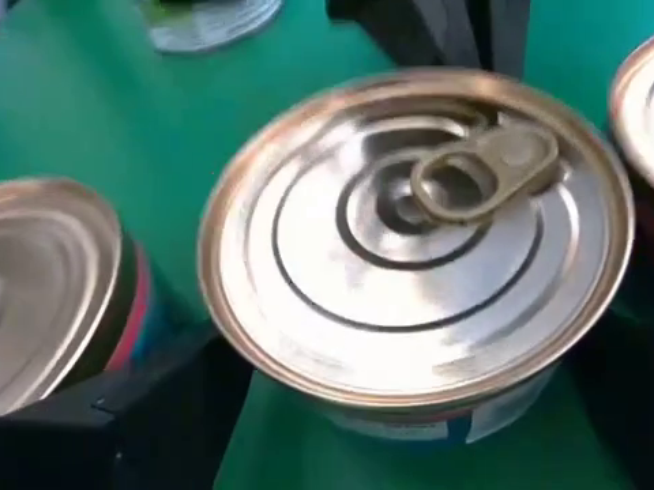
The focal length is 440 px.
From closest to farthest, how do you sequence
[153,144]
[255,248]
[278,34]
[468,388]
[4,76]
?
[468,388]
[255,248]
[153,144]
[278,34]
[4,76]

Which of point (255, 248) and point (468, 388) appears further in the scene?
point (255, 248)

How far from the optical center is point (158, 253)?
15.8cm

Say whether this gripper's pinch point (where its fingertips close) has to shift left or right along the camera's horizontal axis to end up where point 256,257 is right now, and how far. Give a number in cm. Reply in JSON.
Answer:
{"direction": "left", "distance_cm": 3.6}

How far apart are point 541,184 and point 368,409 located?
55 millimetres

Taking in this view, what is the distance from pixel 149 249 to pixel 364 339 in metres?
0.11

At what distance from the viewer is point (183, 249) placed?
0.15 metres

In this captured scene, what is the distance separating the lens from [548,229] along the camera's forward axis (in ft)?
0.26

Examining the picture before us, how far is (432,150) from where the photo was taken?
0.10 meters

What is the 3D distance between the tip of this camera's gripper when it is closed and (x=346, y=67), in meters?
0.14

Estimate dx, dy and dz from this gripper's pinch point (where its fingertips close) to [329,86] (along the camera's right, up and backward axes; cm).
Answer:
(-2.1, 8.9, -8.9)

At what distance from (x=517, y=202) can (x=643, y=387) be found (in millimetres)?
41

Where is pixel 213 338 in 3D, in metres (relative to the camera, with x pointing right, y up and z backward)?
(-0.022, -0.018, -0.087)

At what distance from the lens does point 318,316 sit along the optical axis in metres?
0.08

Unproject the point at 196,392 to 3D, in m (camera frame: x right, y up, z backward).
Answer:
(-0.023, -0.026, -0.080)

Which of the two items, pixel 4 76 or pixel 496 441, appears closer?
pixel 496 441

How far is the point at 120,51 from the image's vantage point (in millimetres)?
269

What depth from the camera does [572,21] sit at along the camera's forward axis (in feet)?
0.60

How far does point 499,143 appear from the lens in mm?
90

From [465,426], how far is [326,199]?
0.05 m

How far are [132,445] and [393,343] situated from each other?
4.1 cm

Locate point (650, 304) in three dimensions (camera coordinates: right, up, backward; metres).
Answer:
(0.080, -0.015, -0.101)

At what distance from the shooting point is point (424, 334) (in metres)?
0.07

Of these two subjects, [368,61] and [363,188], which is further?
[368,61]

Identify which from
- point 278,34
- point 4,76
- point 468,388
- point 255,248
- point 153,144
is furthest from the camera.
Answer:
point 4,76

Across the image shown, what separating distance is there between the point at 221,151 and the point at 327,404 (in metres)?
0.14

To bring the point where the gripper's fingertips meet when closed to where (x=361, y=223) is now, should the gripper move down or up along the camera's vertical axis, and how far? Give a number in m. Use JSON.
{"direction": "up", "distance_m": 0.023}
